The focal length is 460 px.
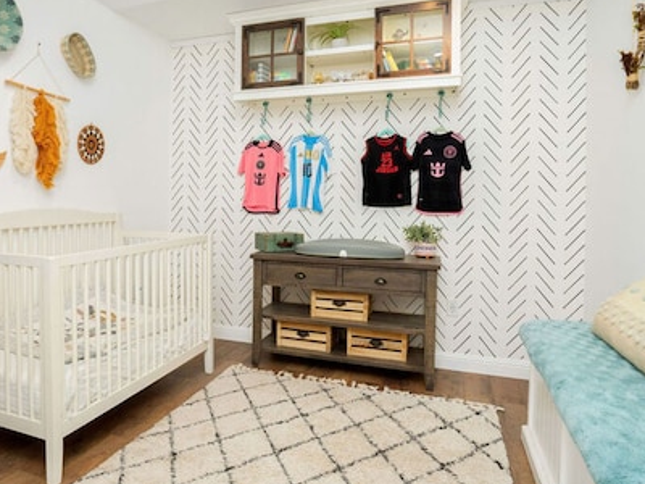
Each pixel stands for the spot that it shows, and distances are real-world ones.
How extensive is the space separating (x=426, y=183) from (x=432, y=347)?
3.36ft

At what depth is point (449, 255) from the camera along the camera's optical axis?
322 cm

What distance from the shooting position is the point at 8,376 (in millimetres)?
1709

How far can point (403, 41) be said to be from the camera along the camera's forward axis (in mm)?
2806

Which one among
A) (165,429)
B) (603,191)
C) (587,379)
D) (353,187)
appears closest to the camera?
(587,379)

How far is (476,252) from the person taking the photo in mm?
3194

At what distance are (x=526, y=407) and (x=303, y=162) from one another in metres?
1.96

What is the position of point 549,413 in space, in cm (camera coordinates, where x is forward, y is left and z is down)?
(195, -82, 63)

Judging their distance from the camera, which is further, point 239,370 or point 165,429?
point 239,370

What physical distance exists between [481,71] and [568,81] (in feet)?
1.57

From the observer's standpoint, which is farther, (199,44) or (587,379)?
(199,44)

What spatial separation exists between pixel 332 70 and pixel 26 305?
2469 mm

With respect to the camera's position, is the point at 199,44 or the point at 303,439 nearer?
the point at 303,439

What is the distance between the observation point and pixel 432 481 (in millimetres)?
1926

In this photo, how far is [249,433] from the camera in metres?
2.16

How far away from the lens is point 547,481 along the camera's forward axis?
1.88 meters

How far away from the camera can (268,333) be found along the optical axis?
136 inches

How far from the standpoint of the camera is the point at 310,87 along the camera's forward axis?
291cm

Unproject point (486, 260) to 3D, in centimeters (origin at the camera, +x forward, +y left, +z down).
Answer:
(319, -101, 10)

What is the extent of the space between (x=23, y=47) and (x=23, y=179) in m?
0.72

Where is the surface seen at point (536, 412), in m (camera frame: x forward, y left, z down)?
(2.19, -0.87, 0.71)

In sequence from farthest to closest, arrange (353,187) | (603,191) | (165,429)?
(353,187) → (603,191) → (165,429)

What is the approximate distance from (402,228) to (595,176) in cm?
108
